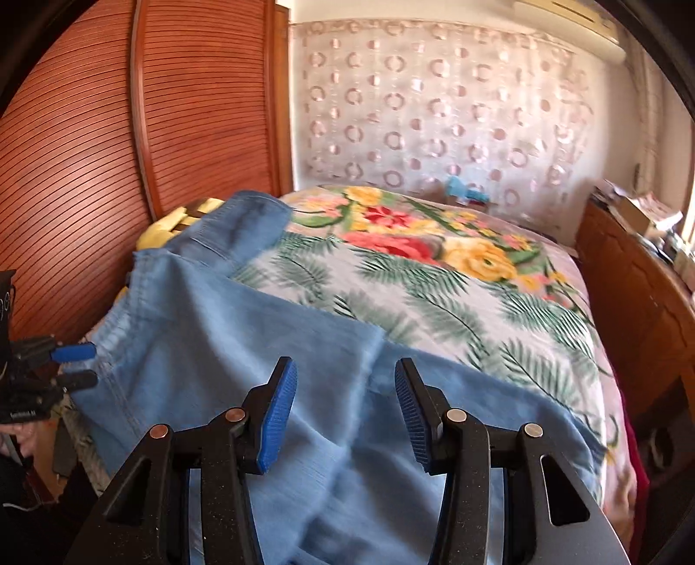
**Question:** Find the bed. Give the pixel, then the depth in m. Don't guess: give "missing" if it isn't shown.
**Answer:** 456,278, 0.35m

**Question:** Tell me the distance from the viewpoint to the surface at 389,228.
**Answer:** About 1.15m

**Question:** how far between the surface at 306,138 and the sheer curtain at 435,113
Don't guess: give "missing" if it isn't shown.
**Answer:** About 1.09m

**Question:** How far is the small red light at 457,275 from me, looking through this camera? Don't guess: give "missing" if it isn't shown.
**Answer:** missing

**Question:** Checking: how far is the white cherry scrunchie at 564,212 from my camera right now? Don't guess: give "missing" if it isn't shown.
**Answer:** missing

